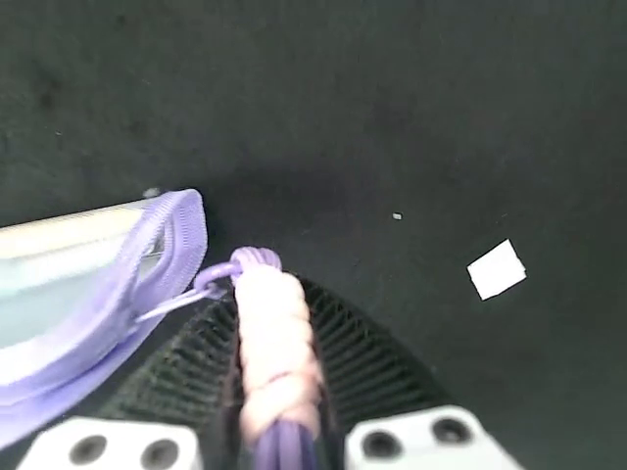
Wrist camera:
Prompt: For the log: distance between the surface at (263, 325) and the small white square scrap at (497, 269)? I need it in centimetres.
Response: around 15.5 centimeters

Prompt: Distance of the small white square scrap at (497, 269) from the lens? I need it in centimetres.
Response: around 22.4 centimeters

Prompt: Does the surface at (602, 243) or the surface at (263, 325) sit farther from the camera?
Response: the surface at (602, 243)

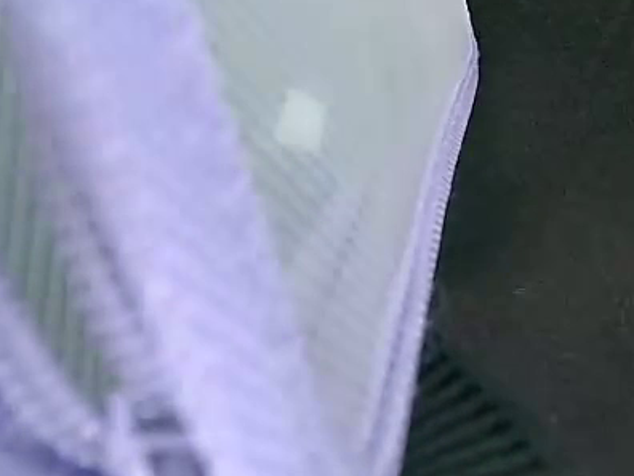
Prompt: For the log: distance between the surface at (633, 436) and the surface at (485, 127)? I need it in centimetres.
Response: around 13.5 centimeters

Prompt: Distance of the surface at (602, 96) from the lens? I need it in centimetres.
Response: around 23.7 centimeters

